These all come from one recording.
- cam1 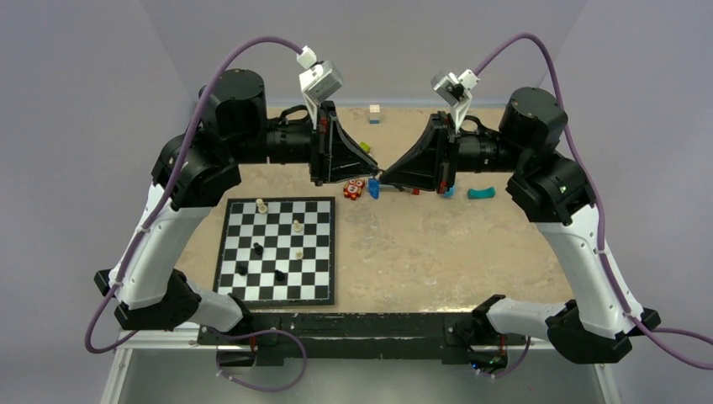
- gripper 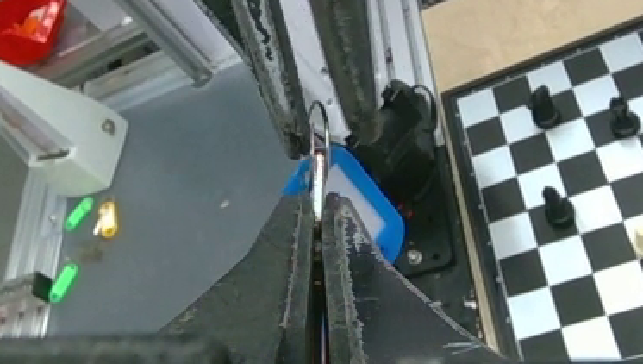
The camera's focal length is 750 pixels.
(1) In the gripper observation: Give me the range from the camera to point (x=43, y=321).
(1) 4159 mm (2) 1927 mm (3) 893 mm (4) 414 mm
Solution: (3) 893 mm
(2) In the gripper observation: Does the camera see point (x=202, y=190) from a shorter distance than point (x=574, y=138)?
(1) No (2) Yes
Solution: (1) No
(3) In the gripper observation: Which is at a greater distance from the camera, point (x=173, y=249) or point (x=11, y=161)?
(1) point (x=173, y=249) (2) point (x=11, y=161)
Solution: (2) point (x=11, y=161)
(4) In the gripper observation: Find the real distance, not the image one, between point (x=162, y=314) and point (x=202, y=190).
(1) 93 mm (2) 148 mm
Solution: (2) 148 mm
